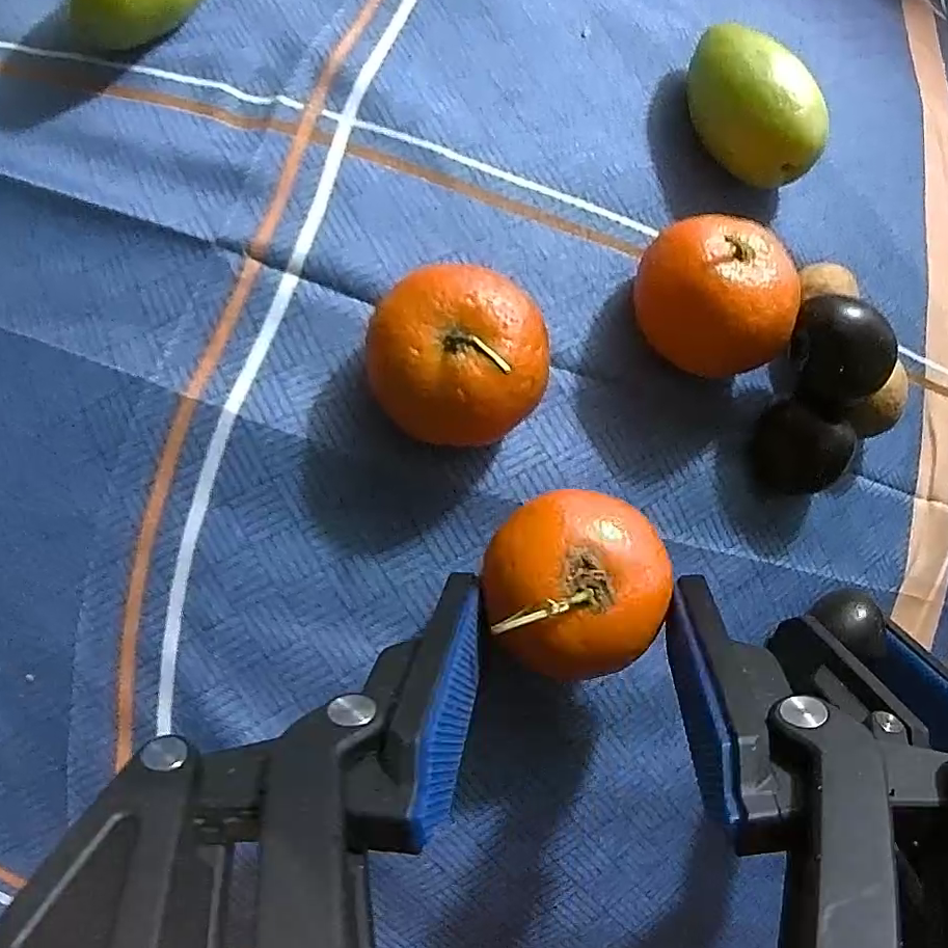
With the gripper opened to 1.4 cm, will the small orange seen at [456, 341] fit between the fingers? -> no
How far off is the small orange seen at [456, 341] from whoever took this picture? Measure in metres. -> ~0.113 m
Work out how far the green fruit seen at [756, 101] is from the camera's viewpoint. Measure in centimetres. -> ~14.9 cm
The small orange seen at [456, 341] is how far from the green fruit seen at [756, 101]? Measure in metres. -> ~0.106 m
